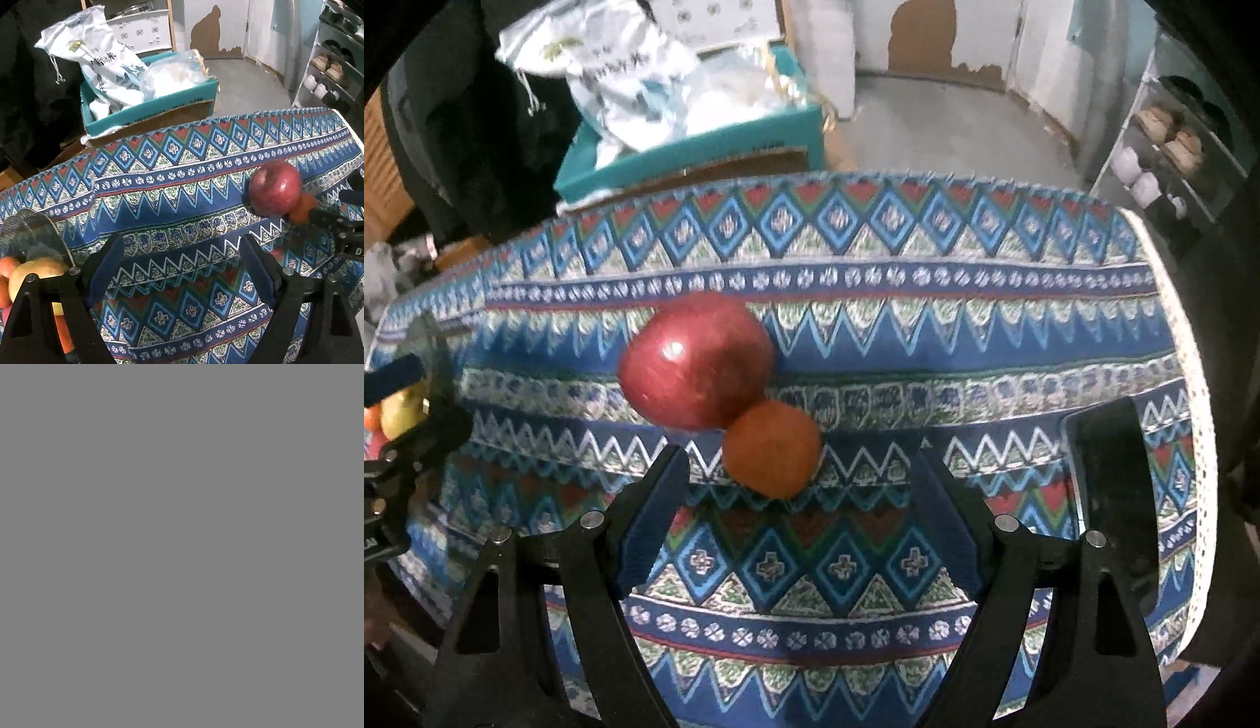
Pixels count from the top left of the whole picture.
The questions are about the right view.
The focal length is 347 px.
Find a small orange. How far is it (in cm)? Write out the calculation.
Position in the image: (771, 449)
Opposite edges: (728, 426), (817, 469)
Size in pixels = sqrt((817 - 728)^2 + (469 - 426)^2) = 99 px
Physical size: about 4.3 cm
Distance = focal length * physical size / size in pixels = 347 * 4.3 / 99 = 15.1 cm
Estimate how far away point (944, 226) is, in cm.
20.3
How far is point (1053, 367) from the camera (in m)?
0.174
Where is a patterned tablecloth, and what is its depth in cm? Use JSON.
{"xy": [925, 313], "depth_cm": 19.6}
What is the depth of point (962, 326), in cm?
19.2
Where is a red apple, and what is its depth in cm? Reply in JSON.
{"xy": [698, 361], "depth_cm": 13.4}
